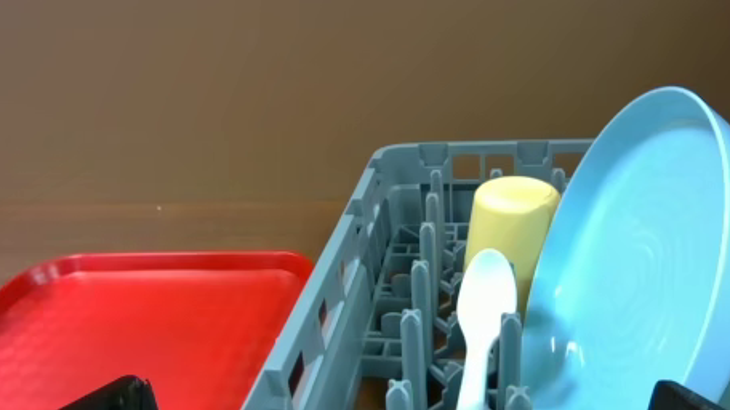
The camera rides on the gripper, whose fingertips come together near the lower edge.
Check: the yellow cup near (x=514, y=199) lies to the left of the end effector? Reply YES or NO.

NO.

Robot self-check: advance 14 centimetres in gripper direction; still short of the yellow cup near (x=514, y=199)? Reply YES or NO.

YES.

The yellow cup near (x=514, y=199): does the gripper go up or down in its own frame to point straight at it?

Down.

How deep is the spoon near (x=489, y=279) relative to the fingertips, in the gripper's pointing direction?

17.6 centimetres.

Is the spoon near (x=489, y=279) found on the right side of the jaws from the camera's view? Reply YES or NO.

YES.

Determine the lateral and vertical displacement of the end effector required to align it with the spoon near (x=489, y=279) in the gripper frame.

Right: 5.0 centimetres, down: 8.2 centimetres.

